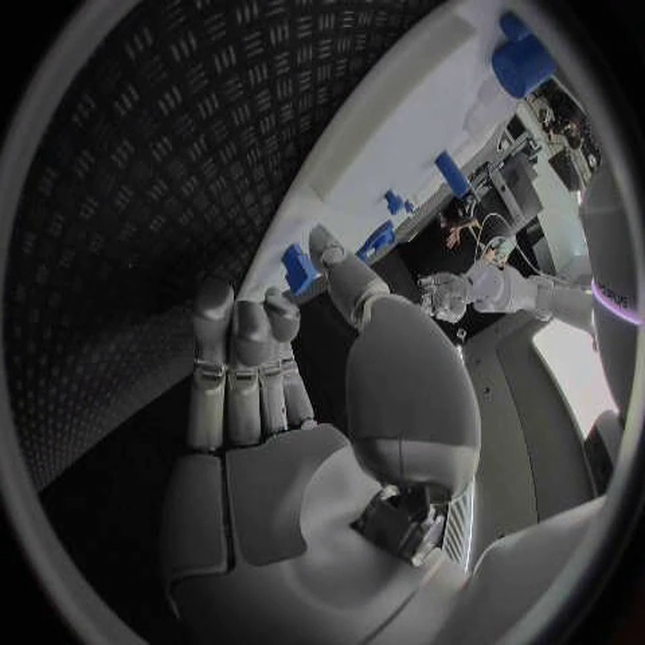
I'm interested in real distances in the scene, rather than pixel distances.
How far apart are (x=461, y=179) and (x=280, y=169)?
0.16 metres

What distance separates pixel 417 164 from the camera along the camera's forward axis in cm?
11.0

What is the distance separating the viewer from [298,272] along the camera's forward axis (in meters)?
0.12

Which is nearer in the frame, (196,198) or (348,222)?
(196,198)

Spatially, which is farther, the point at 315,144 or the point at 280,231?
the point at 280,231

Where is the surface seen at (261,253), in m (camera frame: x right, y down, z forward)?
(-0.035, -0.035, 0.107)

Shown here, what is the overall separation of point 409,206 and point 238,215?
246mm

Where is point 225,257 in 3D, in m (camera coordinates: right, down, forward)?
(-0.052, -0.029, 0.092)

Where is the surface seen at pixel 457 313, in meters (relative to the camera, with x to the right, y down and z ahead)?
(0.315, -0.015, 0.332)

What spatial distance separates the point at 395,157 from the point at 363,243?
0.661 feet

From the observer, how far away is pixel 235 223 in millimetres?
79

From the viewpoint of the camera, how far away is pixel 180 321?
0.10 meters

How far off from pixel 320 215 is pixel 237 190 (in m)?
0.07

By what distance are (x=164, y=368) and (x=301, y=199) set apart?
0.16 m

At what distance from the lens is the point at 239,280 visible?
0.401 feet

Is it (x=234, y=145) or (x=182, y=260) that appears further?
(x=182, y=260)

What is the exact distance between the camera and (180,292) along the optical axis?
0.08 meters

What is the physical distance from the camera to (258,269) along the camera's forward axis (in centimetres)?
11.9

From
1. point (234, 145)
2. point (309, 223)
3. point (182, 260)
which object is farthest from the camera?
point (309, 223)

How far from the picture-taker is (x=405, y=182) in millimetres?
129

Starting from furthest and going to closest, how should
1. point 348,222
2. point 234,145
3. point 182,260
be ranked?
point 348,222
point 182,260
point 234,145

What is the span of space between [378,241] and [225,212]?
258mm

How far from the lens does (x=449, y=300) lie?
0.34 meters
